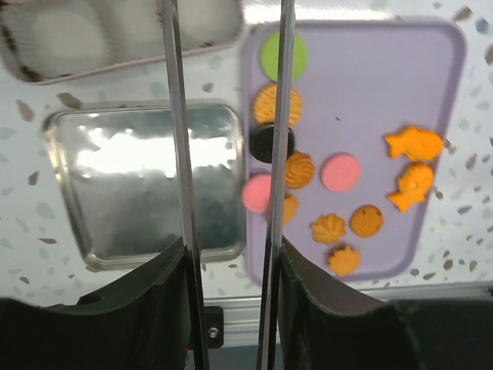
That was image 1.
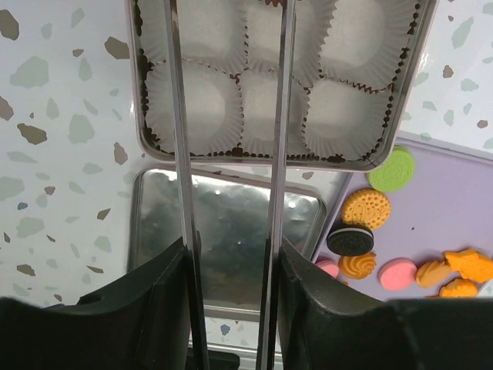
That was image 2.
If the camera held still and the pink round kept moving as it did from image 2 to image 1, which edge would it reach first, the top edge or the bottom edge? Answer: the top edge
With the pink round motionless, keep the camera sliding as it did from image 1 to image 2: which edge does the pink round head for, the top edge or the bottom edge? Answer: the bottom edge
